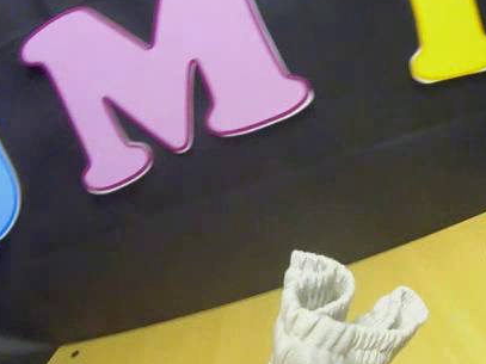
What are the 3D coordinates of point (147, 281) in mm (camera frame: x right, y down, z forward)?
(-179, 203, 664)

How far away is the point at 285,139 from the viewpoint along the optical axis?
547mm

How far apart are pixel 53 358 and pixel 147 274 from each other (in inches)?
18.77

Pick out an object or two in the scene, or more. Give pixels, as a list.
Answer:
- trousers [321, 323]

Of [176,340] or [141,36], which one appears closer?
[141,36]

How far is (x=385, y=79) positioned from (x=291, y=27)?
6.23 inches

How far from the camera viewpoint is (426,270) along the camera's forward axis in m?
0.548

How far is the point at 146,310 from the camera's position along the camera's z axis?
0.700 m

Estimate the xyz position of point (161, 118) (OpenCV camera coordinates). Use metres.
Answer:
(-0.117, -0.101, 0.523)

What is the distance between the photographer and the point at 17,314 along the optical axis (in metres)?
0.697

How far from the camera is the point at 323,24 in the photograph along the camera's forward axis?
468 millimetres

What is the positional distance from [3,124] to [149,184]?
26.9cm

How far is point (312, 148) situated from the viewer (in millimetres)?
554

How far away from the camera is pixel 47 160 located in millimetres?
542

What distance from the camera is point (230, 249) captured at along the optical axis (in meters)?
0.634

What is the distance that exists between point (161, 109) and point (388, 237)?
1.478ft

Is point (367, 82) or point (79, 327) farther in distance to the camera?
point (79, 327)
